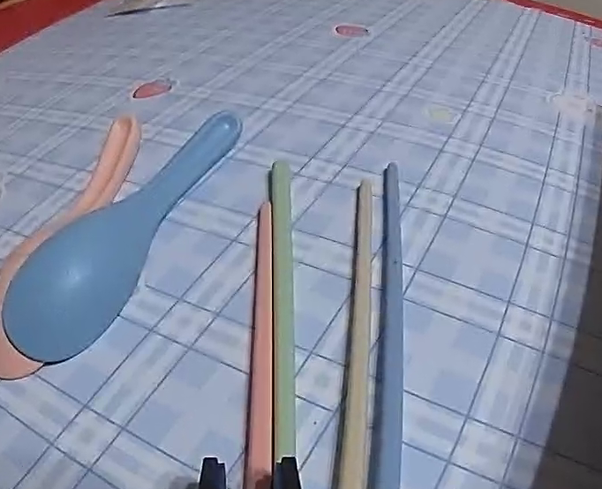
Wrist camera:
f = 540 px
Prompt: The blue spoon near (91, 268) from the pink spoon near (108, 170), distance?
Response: approximately 8.4 cm

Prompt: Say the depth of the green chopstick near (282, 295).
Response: approximately 18.2 cm

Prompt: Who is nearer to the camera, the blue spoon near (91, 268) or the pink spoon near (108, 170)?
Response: the blue spoon

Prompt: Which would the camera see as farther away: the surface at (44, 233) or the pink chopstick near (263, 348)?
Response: the surface at (44, 233)

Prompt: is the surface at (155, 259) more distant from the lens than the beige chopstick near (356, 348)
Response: yes

